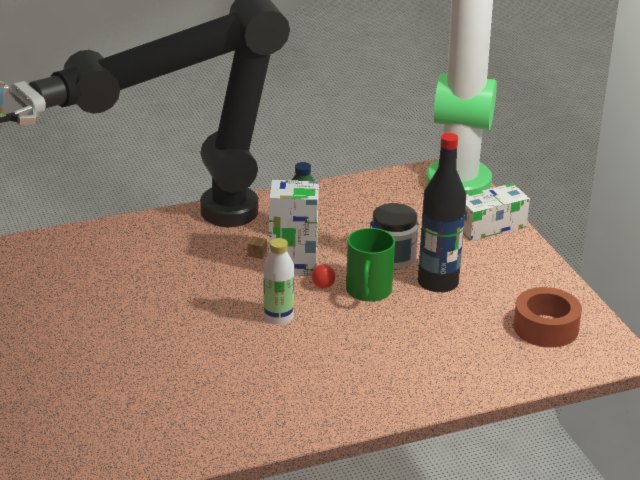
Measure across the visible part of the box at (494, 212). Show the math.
True size ≈ 8.7 cm
Opposite edges: (489, 189), (500, 233)
Apparent size = √((500 − 489)² + (233 − 189)²) = 45 px
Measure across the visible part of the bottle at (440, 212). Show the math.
True size ≈ 7.4 cm
Opposite edges: (422, 211), (464, 214)
Apparent size = √((464 − 422)² + (214 − 211)²) = 42 px
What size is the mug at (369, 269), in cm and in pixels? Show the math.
True size ≈ 13.3 cm
Opposite edges: (368, 301), (371, 228)
Apparent size = √((371 − 368)² + (301 − 228)²) = 73 px
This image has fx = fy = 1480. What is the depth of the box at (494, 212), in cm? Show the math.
Distance = focal length × true size ÷ apparent size = 1480 × 8.7 ÷ 45 = 286.1 cm
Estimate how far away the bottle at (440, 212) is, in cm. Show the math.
Distance = focal length × true size ÷ apparent size = 1480 × 7.4 ÷ 42 = 260.8 cm
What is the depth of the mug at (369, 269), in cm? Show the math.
Distance = focal length × true size ÷ apparent size = 1480 × 13.3 ÷ 73 = 269.6 cm
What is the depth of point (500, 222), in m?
2.85
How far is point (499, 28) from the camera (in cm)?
568.3
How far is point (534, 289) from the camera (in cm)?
262.0
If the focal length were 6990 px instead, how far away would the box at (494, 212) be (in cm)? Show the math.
Distance = focal length × true size ÷ apparent size = 6990 × 8.7 ÷ 45 = 1351.4 cm
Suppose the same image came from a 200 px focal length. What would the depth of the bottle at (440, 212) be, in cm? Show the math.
Distance = focal length × true size ÷ apparent size = 200 × 7.4 ÷ 42 = 35.2 cm
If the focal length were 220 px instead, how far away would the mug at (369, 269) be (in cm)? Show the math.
Distance = focal length × true size ÷ apparent size = 220 × 13.3 ÷ 73 = 40.1 cm
